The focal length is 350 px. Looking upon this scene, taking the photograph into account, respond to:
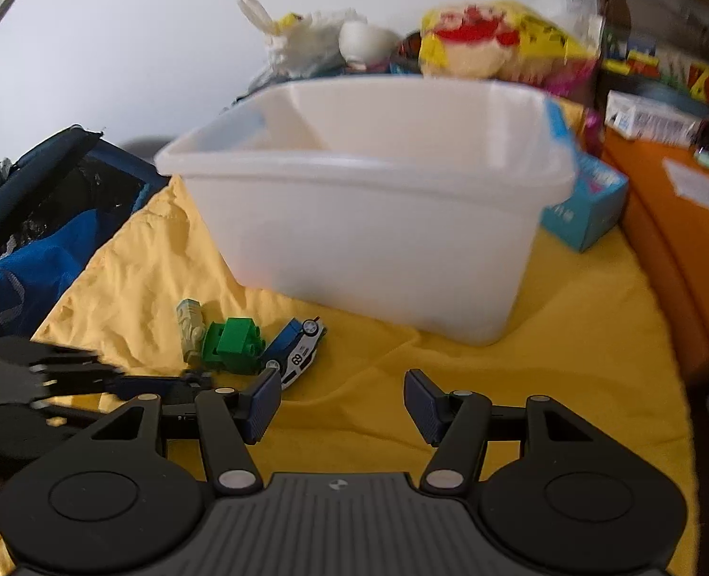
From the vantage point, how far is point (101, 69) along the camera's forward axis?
693 mm

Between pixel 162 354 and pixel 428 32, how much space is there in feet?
1.63

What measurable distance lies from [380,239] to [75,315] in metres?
0.36

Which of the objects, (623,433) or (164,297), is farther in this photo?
(164,297)

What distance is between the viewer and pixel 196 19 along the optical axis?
0.59 metres

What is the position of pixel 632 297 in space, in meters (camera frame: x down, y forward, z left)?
(0.007, 0.227, -0.232)

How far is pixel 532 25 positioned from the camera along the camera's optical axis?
0.34 meters

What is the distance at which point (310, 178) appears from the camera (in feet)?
0.59

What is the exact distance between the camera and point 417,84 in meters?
0.27

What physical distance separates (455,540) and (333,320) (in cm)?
23.0

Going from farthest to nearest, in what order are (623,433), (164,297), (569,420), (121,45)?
1. (121,45)
2. (164,297)
3. (623,433)
4. (569,420)

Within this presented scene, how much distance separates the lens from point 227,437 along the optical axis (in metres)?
0.07

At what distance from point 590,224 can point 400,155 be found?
0.635 ft

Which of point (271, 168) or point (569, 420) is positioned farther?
point (271, 168)

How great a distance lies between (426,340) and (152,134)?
1039mm

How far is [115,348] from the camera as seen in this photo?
266mm

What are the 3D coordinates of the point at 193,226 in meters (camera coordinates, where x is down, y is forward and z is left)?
(-0.075, 0.392, 0.195)

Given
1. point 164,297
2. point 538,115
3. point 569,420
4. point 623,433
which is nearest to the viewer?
point 569,420

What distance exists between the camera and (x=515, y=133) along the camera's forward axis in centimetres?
25.5

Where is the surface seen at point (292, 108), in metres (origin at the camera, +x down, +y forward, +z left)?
(-0.186, 0.329, 0.063)

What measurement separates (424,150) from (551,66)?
0.26 m

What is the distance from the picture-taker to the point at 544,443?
0.06 m

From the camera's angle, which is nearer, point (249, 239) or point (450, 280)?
point (450, 280)
